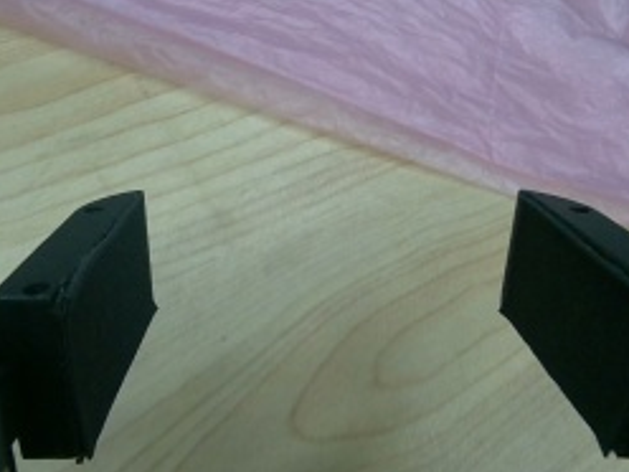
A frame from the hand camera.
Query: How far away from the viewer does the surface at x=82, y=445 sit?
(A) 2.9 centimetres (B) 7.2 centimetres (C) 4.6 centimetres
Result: B
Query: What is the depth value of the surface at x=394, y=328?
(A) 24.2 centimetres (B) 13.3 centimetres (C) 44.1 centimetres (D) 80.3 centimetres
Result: B
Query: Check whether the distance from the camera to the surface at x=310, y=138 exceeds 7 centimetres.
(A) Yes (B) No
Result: A
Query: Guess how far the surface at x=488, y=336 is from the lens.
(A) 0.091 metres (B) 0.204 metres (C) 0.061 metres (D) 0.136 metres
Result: D
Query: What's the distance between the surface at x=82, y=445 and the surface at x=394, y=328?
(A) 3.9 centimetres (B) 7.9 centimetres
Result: B
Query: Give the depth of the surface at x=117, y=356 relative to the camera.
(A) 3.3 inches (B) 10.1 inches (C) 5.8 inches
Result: A
